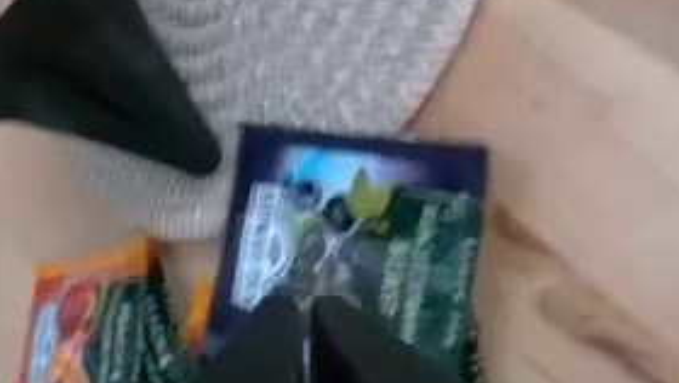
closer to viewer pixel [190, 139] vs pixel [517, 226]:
pixel [517, 226]
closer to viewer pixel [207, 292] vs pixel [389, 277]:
pixel [389, 277]
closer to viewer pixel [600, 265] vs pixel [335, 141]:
pixel [600, 265]
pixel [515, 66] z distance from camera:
186 millimeters
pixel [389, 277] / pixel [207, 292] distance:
68 millimeters
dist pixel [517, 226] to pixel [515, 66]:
36 millimeters
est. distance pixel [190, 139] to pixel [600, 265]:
110 millimeters
